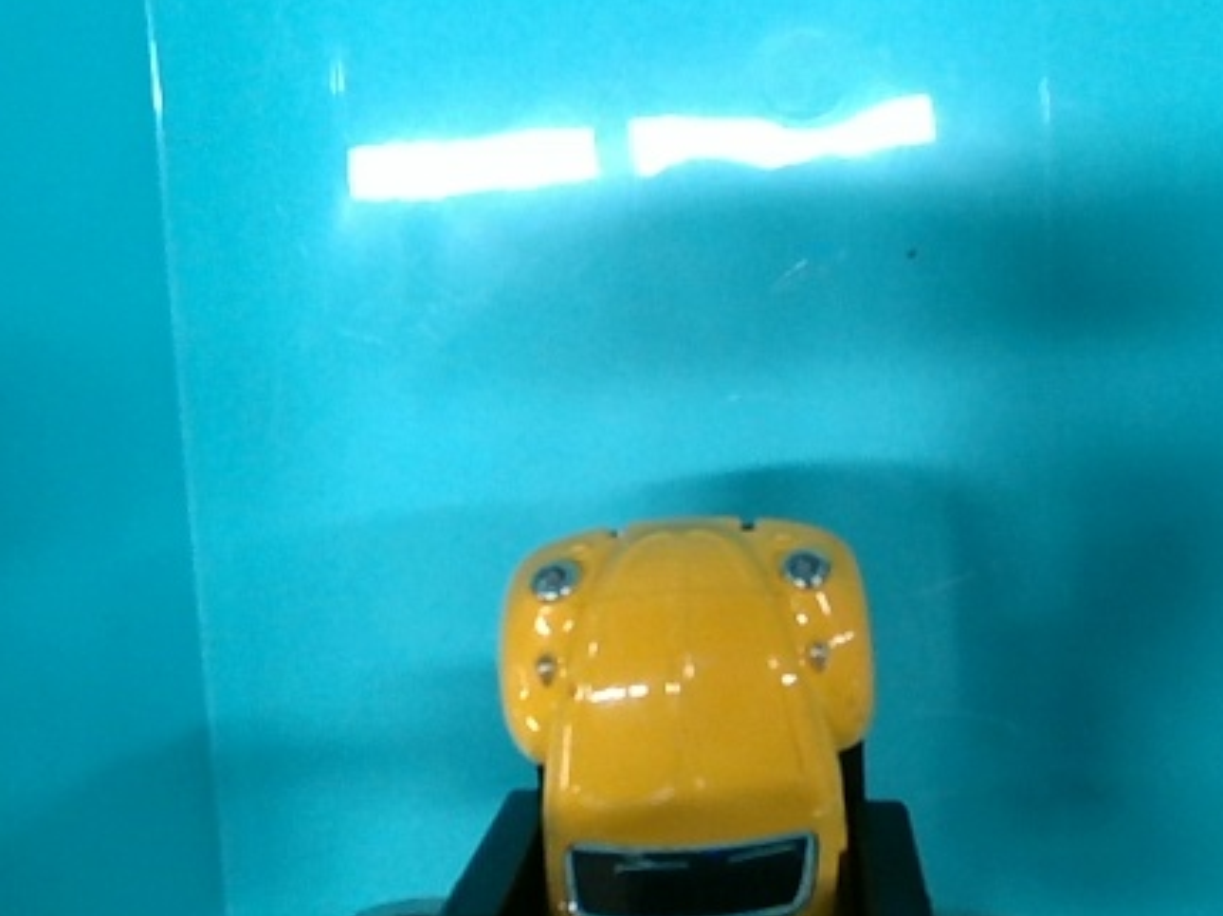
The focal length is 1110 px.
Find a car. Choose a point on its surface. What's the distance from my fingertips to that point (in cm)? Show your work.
Where the fingertips would meet: pixel (704, 898), depth: about 16.4 cm
Car: pixel (686, 661), depth: about 13.6 cm
Forward = object depth - fingertip depth = 13.6 - 16.4 = -2.8 cm
Right of the fingertips: about 0.0 cm
Down from the fingertips: about -4.0 cm
Straight-line distance = sqrt(forward^2 + right^2 + down^2) = sqrt((-2.8)^2 + 0.0^2 + (-4.0)^2) = 4.9 cm
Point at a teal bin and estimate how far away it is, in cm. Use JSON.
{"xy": [1116, 200], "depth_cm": 18.3}
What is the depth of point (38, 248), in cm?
16.8
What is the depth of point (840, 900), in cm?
13.6
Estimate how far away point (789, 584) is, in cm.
14.2
